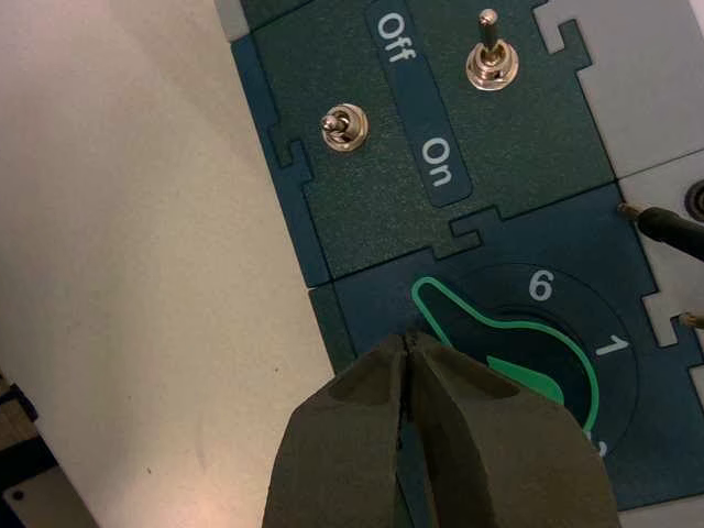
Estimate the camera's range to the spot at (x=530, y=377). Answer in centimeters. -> About 14.0 cm
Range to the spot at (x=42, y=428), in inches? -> About 11.8 in
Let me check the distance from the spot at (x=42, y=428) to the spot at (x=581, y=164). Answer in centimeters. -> About 33.5 cm
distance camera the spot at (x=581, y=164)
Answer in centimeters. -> About 14.7 cm
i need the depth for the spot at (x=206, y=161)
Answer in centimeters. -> About 25.9 cm
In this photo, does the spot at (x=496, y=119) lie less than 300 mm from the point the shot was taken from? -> Yes
